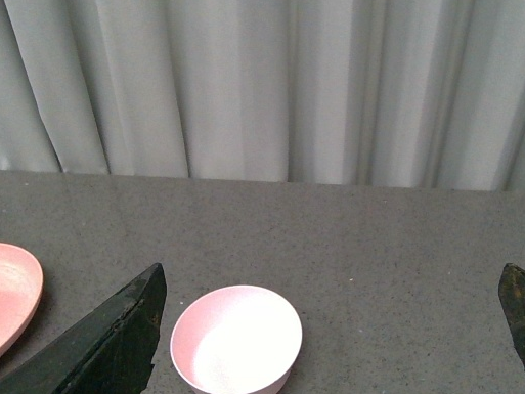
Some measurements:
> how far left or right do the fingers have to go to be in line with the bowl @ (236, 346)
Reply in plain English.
Around 6.6cm left.
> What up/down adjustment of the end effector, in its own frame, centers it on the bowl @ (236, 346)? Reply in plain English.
You need 29.2cm down.
